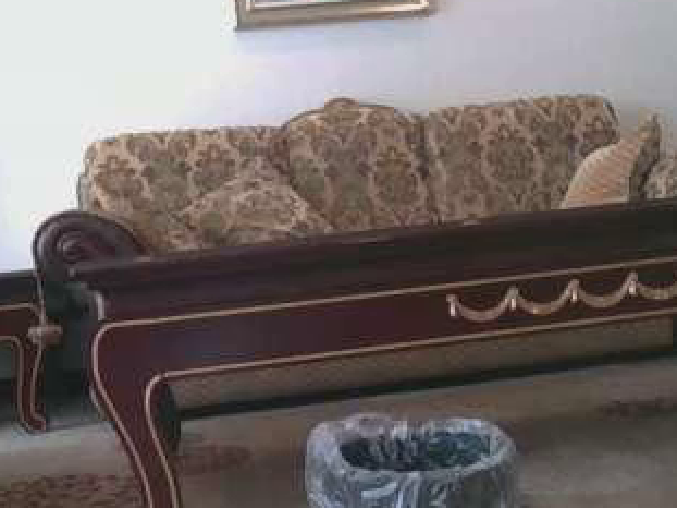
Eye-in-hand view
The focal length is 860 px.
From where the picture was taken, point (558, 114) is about 11.4 feet away.
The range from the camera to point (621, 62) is 12.6 feet.
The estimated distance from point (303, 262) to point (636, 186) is 6.1 feet.
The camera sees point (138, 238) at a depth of 8.6 feet.
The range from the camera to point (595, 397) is 7.8 feet.
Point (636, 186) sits 9.8 feet from the camera.
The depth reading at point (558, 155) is 11.2 feet.
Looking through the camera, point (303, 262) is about 4.7 feet away.
